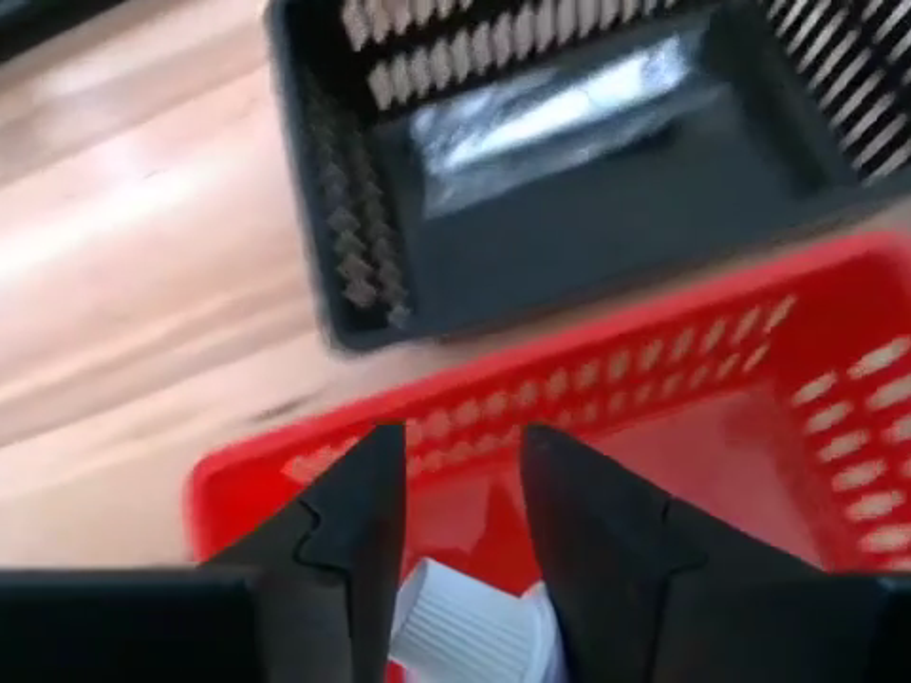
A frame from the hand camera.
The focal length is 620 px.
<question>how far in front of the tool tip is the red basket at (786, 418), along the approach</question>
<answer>About 4.8 cm</answer>
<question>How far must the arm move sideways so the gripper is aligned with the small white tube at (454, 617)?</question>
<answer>Left 0.4 cm</answer>
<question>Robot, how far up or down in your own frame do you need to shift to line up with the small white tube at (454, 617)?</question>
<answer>Down 1.0 cm</answer>
